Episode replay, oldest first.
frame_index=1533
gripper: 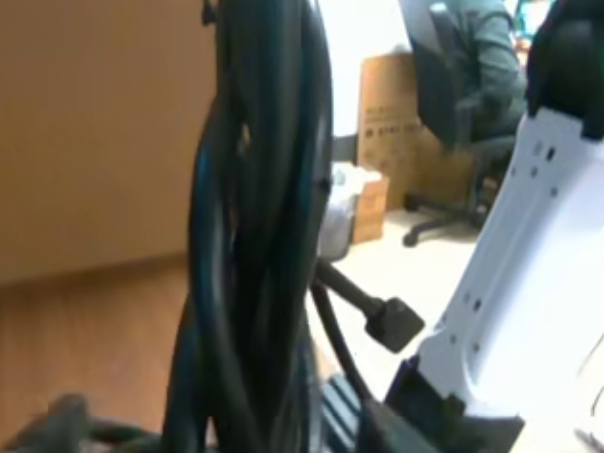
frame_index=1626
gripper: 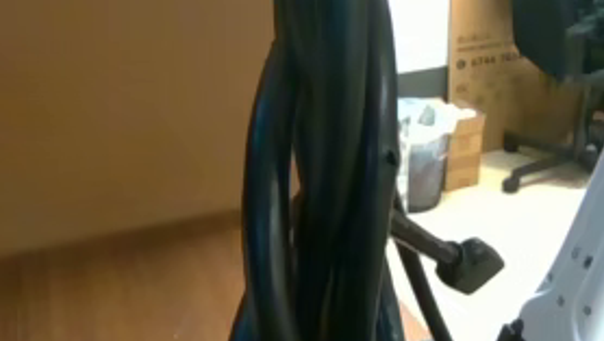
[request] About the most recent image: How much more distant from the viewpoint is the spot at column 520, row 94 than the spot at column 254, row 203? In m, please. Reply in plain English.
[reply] The additional distance from the camera to the spot at column 520, row 94, beyond the spot at column 254, row 203, is 2.775 m.
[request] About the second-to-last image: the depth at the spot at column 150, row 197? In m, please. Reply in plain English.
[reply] The estimated depth of the spot at column 150, row 197 from the camera is 0.879 m.
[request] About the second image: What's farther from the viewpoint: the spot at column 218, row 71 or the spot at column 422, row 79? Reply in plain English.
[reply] Ranking the spot at column 218, row 71 and the spot at column 422, row 79 by depth, the farther comes out as the spot at column 422, row 79.
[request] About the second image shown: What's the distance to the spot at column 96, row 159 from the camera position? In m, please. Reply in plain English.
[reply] Measured from the camera, the spot at column 96, row 159 is 0.858 m away.
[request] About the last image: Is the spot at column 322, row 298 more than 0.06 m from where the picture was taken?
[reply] yes
